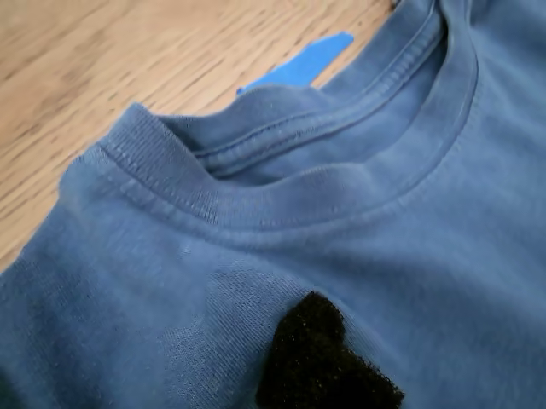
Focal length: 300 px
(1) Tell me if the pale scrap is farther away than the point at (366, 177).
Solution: Not in frame
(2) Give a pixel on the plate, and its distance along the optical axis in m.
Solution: Not in view
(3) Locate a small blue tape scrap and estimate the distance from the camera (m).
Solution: (298, 64), 0.128 m
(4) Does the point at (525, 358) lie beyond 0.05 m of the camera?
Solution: Yes
